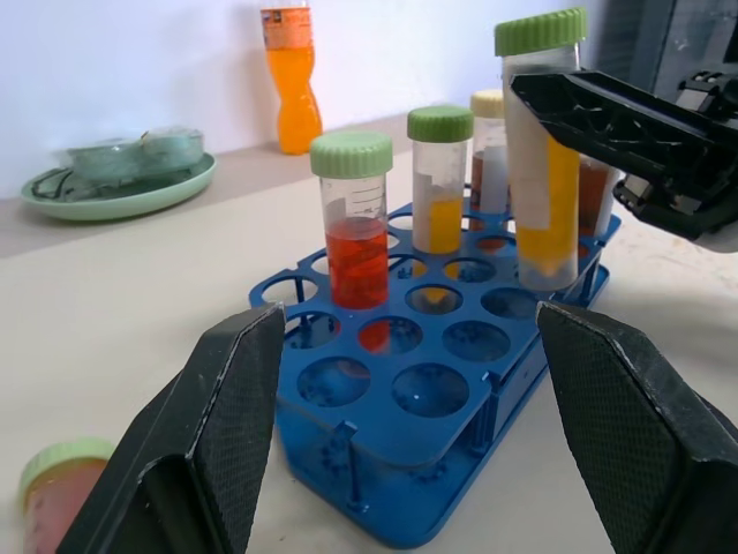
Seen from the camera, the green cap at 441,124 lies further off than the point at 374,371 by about 5 cm.
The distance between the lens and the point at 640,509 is 7 cm.
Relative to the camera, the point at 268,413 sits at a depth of 9 cm.
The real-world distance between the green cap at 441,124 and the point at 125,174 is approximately 37 cm.
